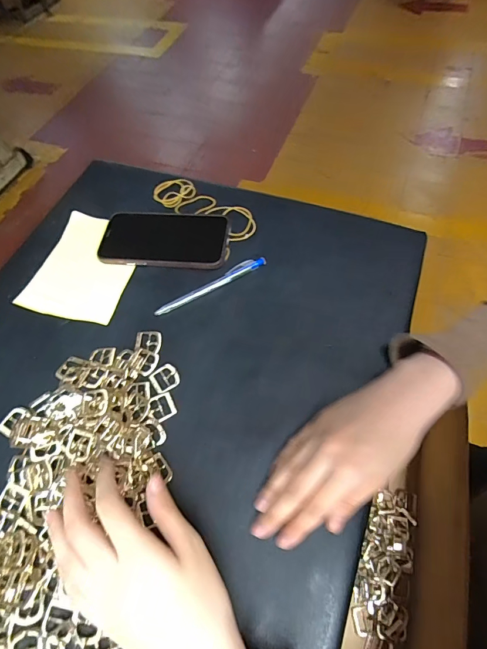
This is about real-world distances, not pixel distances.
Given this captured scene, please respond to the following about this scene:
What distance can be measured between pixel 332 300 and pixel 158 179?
12.14 inches

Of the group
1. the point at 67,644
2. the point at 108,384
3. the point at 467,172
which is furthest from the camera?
the point at 467,172

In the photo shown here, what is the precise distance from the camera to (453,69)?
1881mm

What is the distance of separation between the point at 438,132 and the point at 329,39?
0.910 meters

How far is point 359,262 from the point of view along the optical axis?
426mm

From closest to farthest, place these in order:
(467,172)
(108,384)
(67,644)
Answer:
(67,644)
(108,384)
(467,172)

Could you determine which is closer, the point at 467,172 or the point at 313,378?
the point at 313,378

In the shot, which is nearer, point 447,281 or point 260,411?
point 260,411

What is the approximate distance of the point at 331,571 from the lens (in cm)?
28.4

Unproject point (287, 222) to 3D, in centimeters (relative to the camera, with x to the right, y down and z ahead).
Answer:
(5.5, -12.9, 45.4)

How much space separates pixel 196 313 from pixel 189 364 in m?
0.060

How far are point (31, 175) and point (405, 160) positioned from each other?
1707 millimetres

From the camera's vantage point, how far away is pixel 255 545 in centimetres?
29.0

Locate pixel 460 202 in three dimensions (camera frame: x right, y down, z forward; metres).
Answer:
(0.960, -0.542, 1.585)

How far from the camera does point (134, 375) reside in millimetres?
367

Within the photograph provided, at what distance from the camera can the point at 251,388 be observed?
14.13 inches

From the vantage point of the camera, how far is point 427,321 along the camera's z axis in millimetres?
1292

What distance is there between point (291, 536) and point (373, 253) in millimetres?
314

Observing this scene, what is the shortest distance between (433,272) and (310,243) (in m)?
1.044

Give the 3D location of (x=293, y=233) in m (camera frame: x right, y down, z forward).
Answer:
(0.062, -0.113, 0.446)

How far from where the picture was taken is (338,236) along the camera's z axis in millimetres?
442

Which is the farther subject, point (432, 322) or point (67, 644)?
point (432, 322)

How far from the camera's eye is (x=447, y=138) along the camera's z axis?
1623 millimetres
